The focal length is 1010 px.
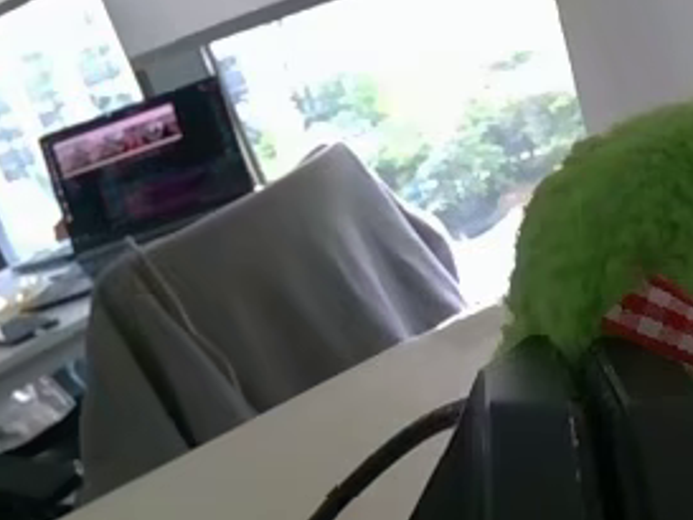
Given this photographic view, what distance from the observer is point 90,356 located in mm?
997

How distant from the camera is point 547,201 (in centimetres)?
10.6

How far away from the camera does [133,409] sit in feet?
3.25

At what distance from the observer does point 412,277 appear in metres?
1.14

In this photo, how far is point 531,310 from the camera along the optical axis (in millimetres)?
105

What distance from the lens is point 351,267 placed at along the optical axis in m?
1.08

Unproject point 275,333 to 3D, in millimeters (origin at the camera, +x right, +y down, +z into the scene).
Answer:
(-68, 74, 1023)

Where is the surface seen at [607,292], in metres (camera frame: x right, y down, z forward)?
(0.027, 0.003, 0.100)

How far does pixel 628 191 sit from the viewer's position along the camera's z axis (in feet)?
0.33

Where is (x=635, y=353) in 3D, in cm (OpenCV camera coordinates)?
(2.8, 0.9, 9.6)

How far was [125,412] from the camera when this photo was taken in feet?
3.25

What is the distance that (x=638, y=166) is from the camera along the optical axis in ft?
0.33

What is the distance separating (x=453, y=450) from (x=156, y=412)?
0.94 m
